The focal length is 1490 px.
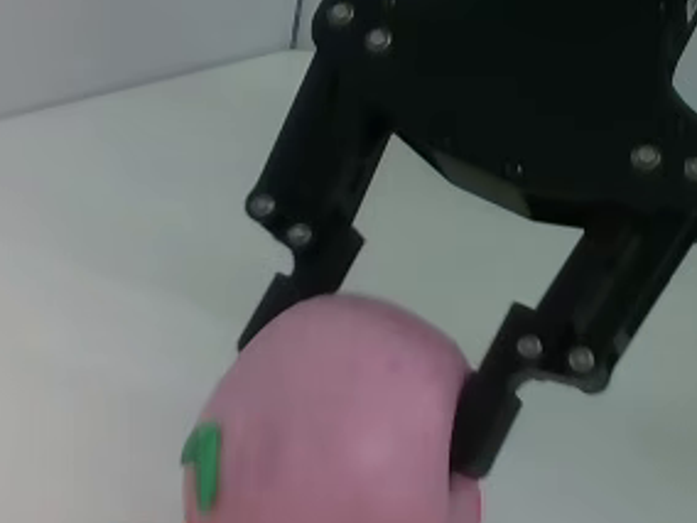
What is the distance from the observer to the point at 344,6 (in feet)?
0.863

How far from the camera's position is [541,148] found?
24.9cm

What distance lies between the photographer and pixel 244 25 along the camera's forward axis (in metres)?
0.846

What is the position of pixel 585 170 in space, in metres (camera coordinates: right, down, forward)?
(0.039, -0.015, 0.246)

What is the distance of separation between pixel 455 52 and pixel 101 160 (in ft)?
1.403

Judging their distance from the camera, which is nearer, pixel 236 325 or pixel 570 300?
pixel 570 300

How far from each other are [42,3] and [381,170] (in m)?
0.171

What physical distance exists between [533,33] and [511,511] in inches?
8.50

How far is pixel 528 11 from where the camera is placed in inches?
10.04

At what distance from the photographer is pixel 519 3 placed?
0.256m

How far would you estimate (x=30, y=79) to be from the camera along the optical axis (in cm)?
69.9

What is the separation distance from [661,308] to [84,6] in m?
0.306

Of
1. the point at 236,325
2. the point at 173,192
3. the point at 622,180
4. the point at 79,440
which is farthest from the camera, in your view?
the point at 173,192

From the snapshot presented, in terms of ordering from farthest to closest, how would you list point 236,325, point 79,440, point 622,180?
point 236,325, point 79,440, point 622,180

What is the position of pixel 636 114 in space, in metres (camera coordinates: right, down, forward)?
(0.048, -0.025, 0.246)

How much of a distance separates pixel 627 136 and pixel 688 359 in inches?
13.18

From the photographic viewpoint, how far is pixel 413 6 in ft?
0.854

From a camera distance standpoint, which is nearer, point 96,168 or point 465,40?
point 465,40

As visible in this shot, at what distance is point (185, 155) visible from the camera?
2.257ft

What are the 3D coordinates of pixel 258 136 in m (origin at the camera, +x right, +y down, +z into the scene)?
(-0.044, -0.061, 0.735)

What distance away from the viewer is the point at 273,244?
605 mm
